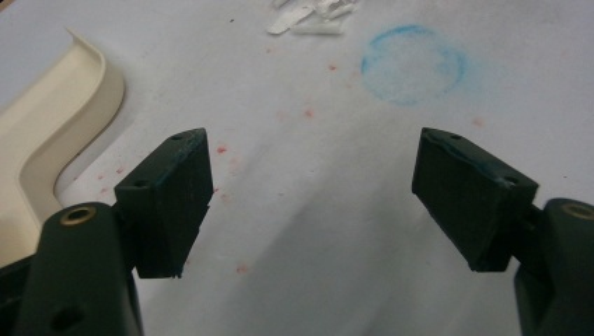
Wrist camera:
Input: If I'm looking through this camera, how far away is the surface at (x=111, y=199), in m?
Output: 0.151 metres
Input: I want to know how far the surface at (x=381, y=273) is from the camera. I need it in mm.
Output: 105 millimetres
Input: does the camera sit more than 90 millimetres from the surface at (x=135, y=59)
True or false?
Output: true
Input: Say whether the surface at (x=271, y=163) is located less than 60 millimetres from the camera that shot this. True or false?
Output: false
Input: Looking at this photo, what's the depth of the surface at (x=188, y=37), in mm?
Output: 198 millimetres
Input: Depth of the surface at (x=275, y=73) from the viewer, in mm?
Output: 163 millimetres
